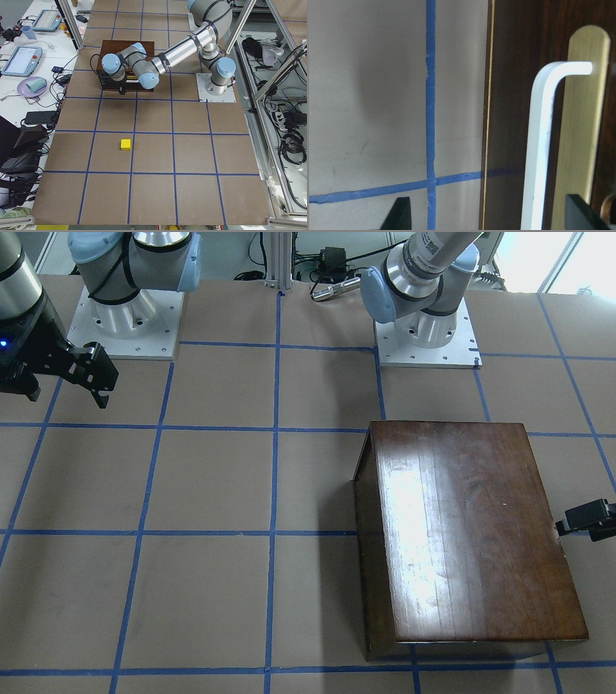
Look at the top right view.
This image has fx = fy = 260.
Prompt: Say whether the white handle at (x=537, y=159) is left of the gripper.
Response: no

